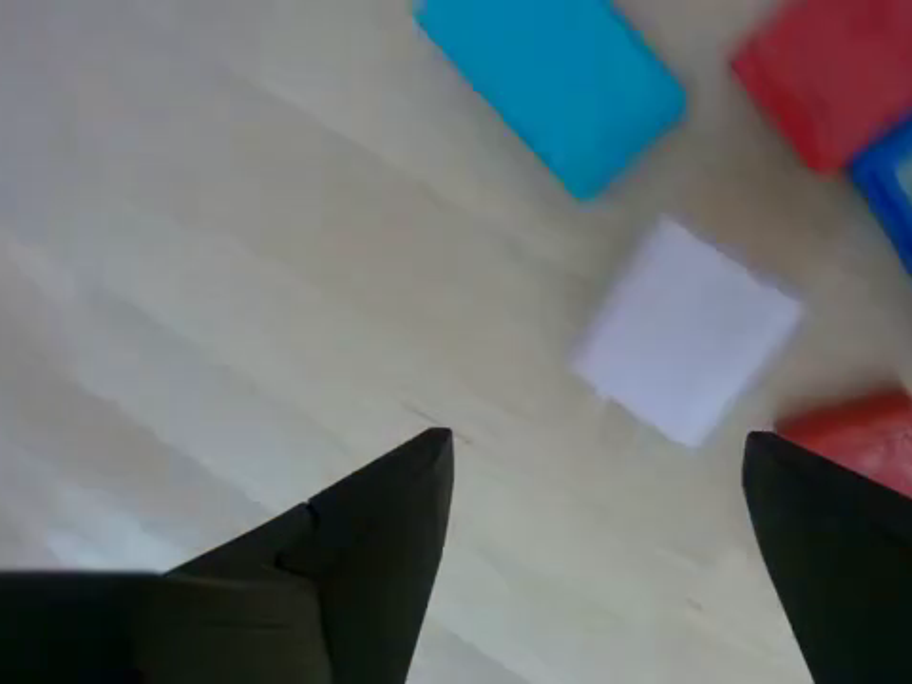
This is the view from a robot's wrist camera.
* **end effector approach offset of the red block near (874, 443):** 3.9 cm.
* **the teal block near (557, 76) left-right offset from the jaws:** Left 0.6 cm.
* **TCP correction for the pale pink square near (688, 356):** Right 2.6 cm, then up 0.3 cm.
* **the red block near (874, 443) lateral side vs the fingertips:** Right.
* **the pale pink square near (688, 356) along-axis offset from the jaw tips:** 4.2 cm.
* **the teal block near (557, 76) vert. offset from the tool axis, wrist cam:** Up 6.6 cm.
